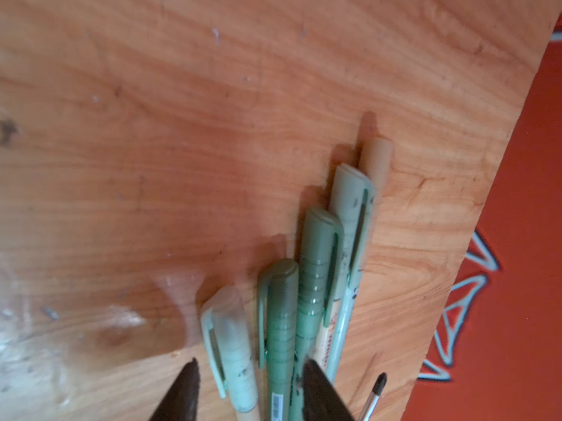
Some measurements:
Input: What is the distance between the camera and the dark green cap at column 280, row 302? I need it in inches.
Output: About 4.3in.
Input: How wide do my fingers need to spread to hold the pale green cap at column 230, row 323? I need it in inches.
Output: About 0.7in.
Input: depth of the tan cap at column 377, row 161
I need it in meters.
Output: About 0.111m.
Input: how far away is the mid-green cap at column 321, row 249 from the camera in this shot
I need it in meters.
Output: About 0.109m.
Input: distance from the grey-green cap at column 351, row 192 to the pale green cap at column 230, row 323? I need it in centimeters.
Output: About 6.9cm.
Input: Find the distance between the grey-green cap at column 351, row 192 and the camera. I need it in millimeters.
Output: About 109mm.
